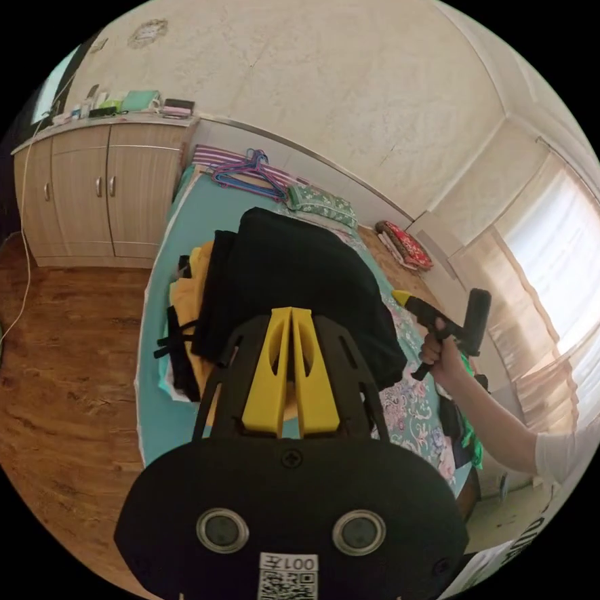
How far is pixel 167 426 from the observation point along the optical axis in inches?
8.69

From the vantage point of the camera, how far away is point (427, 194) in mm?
1481

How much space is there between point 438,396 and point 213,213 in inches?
46.11

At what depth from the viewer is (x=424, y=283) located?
59.12 inches

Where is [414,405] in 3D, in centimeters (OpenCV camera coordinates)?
(39.0, 34.7, 51.3)

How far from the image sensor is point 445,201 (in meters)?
1.529

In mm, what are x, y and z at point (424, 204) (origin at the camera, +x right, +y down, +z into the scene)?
(1268, -994, 1586)

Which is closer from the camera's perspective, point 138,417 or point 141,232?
point 138,417

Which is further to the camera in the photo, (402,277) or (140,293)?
(402,277)

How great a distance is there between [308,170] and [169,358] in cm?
128.7

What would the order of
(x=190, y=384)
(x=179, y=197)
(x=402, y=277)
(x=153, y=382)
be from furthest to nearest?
(x=402, y=277)
(x=179, y=197)
(x=153, y=382)
(x=190, y=384)

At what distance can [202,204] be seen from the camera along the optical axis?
0.655m

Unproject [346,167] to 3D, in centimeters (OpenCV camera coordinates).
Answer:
(32.0, -92.1, 112.4)

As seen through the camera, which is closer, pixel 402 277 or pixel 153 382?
pixel 153 382

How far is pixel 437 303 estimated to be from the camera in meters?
1.398

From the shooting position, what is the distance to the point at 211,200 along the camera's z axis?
2.316ft

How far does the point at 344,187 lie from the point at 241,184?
0.759m

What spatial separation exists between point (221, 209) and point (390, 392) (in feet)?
2.945

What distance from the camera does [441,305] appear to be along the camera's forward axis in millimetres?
1434

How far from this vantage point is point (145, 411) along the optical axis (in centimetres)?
21.6

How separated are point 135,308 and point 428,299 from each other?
189.1cm

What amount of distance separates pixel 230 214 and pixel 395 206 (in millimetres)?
1512

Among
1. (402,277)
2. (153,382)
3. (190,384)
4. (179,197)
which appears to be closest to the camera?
(190,384)
